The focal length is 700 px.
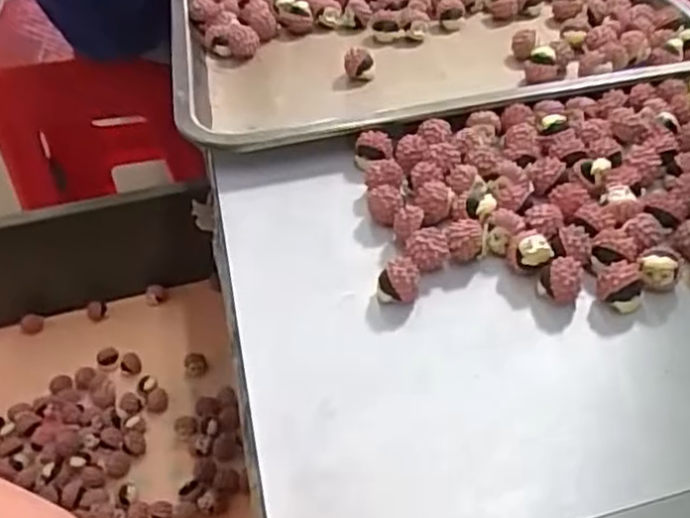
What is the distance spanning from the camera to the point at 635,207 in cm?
33.5

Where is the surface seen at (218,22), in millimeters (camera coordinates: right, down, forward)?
(-91, -172, 527)

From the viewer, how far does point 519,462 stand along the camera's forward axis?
0.261 metres

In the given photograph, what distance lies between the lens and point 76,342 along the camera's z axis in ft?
2.561

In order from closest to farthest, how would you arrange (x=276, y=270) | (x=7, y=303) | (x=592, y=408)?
(x=592, y=408) < (x=276, y=270) < (x=7, y=303)

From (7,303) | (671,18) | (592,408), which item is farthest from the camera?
(7,303)

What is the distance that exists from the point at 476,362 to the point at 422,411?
35 millimetres

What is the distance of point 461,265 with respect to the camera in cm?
33.9

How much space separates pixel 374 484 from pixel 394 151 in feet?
0.640

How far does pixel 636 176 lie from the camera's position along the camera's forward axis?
1.172ft

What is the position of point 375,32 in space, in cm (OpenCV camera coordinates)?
(2.3, -16.5, 51.5)

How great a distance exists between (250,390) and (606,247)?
0.568 ft

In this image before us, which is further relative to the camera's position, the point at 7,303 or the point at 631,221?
the point at 7,303

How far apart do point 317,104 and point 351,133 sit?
0.231ft

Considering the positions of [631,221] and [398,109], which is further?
[398,109]

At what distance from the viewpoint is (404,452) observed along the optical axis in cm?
26.7

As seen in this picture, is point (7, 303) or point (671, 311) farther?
point (7, 303)

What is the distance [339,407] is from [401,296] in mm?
61

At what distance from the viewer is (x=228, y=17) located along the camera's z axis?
1.743 ft

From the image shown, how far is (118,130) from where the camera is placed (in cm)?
165.1

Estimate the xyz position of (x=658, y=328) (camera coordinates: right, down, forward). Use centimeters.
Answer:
(13.7, 3.1, 29.7)

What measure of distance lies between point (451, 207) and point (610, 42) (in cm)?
18.9

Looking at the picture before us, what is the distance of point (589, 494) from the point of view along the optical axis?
0.247 meters
